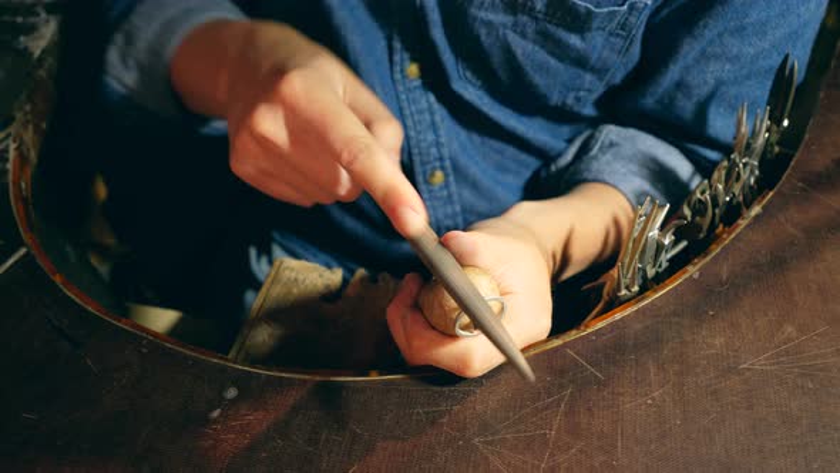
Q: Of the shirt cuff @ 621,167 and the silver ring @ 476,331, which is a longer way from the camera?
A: the shirt cuff
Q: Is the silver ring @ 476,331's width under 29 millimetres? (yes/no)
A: yes
